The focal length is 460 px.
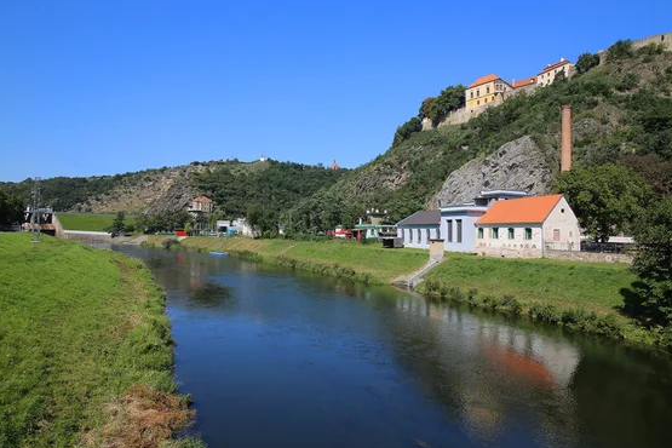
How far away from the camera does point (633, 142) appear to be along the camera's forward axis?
60956 mm

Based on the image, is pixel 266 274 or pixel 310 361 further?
pixel 266 274

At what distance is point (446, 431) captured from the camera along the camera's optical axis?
14349mm

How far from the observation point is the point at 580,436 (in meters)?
14.0

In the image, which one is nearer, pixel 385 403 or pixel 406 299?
pixel 385 403

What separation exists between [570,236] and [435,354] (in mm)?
23861

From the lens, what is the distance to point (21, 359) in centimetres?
1352

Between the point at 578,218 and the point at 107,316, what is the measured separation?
39977 millimetres

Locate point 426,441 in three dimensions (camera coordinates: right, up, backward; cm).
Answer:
(270, -647, -1371)

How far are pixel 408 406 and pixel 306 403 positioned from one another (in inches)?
142

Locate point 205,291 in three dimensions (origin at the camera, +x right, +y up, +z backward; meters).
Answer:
(-11.70, -6.02, -41.30)

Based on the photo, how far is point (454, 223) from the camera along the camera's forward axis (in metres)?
48.9

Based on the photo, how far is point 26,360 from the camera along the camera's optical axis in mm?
13439

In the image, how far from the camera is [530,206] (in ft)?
134

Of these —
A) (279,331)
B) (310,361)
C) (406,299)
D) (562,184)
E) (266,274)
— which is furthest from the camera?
(266,274)

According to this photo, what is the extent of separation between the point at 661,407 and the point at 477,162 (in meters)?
65.1

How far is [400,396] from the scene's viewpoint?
1716 cm

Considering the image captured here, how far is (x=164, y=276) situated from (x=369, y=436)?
4177 centimetres

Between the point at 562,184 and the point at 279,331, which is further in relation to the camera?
the point at 562,184

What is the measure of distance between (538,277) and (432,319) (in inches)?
350

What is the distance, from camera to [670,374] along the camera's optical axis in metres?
19.0

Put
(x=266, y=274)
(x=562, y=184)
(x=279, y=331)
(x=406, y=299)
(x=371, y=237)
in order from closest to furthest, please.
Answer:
1. (x=279, y=331)
2. (x=406, y=299)
3. (x=562, y=184)
4. (x=266, y=274)
5. (x=371, y=237)

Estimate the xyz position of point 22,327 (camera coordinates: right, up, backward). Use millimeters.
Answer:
(-10513, -3473, -15543)
